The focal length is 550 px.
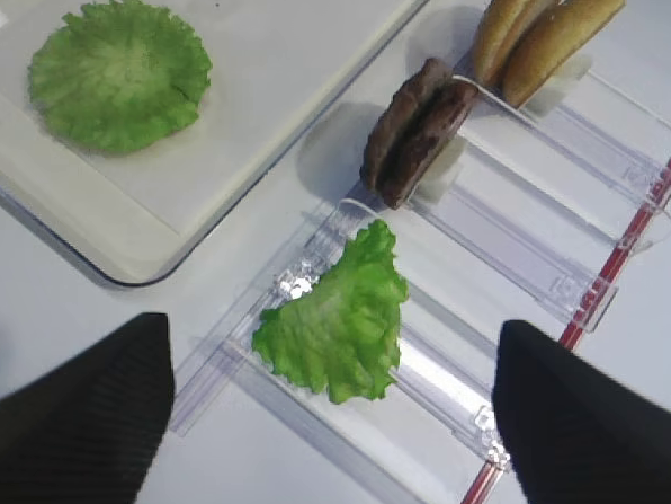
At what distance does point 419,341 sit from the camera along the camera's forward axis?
0.355m

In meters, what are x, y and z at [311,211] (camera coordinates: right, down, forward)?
(-0.017, -0.028, 0.375)

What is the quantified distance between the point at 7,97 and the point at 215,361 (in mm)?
231

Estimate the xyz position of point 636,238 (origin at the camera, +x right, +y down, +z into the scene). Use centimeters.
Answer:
(21.3, -1.0, 38.9)

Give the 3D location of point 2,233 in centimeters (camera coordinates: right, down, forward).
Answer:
(-21.0, -1.2, 35.2)

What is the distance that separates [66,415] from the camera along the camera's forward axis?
79 mm

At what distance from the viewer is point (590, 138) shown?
0.410 m

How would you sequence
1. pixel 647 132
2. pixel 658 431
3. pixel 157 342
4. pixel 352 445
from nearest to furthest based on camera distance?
pixel 658 431 → pixel 157 342 → pixel 352 445 → pixel 647 132

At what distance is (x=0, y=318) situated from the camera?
33.7 cm

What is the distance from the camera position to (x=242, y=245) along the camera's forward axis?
364mm

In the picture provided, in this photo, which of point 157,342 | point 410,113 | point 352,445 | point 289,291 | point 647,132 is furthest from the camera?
point 647,132

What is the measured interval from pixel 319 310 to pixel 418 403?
0.098 metres

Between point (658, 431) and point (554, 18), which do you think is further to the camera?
point (554, 18)

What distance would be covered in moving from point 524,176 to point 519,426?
1.040 ft

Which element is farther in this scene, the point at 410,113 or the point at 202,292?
the point at 202,292

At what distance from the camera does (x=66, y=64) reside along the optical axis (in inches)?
14.45

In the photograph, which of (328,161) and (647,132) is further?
(647,132)

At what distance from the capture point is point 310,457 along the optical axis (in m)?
0.329

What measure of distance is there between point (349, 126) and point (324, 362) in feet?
0.580

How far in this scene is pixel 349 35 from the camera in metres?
0.414

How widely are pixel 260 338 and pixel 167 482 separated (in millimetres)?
93

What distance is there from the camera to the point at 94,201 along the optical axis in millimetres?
361

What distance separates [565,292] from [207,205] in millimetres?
248
